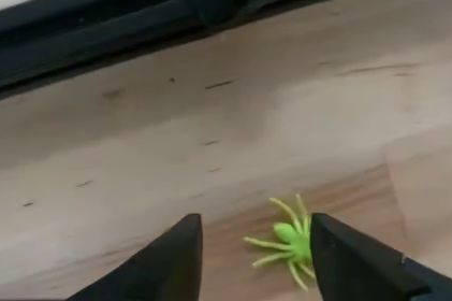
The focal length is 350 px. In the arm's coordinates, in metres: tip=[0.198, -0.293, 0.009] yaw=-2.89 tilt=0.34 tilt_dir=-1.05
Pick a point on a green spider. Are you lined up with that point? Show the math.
Green spider: pixel (292, 233)
Spot straight below the gripper: (262, 217)
Offset right in the image ~ 0.010 m
Offset up in the image ~ -0.006 m
Image right, in the arm's axes = (cos(yaw), sin(yaw)) = (cos(-2.89), sin(-2.89)) = (-0.969, -0.249)
Image up, in the arm's axes = (-sin(yaw), cos(yaw)) = (0.249, -0.969)
Move = offset right * image right + offset up * image up = 0.010 * (-0.969, -0.249) + (-0.006) * (0.249, -0.969) = (-0.011, 0.003) m
Target = tip + move = (0.198, -0.293) + (-0.011, 0.003) = (0.187, -0.290) m
Distance to move = sqrt((-0.011)**2 + 0.003**2) = 0.011 m
Lined up (within 0.02 m)? 0.011 < 0.02, so yes
